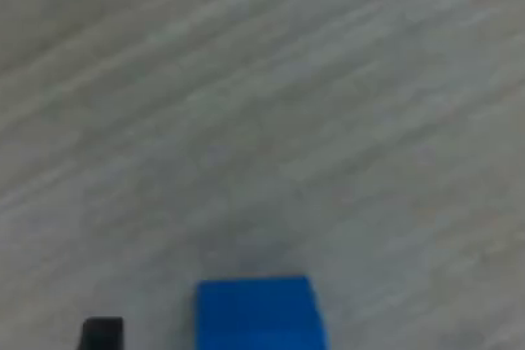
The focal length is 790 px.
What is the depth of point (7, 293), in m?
0.18
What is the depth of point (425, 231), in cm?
17.6
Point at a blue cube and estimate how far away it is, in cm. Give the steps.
Pixel: (261, 326)
Edge pixels: (195, 324), (323, 324)
Size in pixels = 323 - 195 = 128 px
Real size ≈ 2.5 cm
Distance = focal length · real size / size in pixels = 790 · 2.5 / 128 = 15.4 cm
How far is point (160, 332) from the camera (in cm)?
18.2
